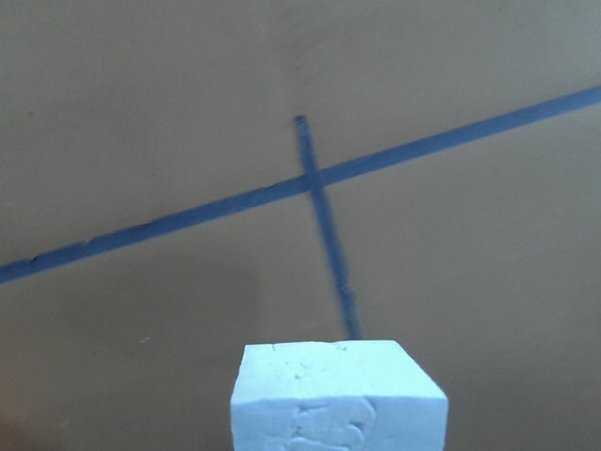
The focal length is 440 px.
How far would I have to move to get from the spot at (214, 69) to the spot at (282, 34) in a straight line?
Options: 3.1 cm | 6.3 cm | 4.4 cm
4.4 cm
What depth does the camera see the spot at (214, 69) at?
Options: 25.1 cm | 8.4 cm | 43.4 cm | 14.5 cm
25.1 cm
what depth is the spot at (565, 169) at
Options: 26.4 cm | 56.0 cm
26.4 cm
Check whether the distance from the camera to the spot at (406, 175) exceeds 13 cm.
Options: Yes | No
Yes
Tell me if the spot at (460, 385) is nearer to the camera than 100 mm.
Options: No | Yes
No
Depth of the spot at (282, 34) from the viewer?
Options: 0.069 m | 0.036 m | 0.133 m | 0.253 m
0.253 m
